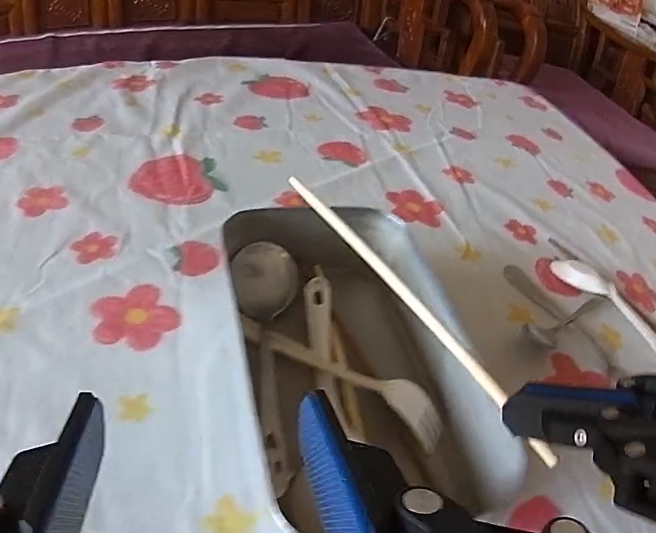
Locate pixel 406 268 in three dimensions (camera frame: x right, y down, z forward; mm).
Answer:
(50, 1, 325)

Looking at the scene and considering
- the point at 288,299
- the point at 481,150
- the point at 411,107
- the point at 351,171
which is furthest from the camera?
the point at 411,107

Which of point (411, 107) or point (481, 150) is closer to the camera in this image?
point (481, 150)

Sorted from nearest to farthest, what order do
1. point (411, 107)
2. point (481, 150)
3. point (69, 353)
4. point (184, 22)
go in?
point (69, 353) < point (481, 150) < point (411, 107) < point (184, 22)

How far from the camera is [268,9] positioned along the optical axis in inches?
47.00

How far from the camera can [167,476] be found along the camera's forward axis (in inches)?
8.96

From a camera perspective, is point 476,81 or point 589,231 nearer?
point 589,231

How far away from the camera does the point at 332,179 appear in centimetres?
45.9

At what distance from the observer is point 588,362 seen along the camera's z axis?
0.35m

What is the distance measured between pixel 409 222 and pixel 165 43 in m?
0.82

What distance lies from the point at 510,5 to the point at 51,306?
0.98 metres

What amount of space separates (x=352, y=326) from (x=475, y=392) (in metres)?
0.10

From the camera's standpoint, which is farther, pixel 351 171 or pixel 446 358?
pixel 351 171

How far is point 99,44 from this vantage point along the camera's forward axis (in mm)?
956

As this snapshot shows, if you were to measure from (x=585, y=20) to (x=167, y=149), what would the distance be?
160.8 cm

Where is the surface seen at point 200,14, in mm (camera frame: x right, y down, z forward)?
(-290, -637, 1148)

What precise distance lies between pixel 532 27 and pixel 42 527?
1039 mm

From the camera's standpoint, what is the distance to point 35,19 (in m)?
1.01

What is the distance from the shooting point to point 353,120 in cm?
56.4

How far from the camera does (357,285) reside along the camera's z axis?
0.35m

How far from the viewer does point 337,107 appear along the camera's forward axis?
583 mm

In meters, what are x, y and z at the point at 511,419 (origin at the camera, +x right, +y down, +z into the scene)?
(0.076, 0.059, 0.189)

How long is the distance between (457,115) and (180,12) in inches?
32.93
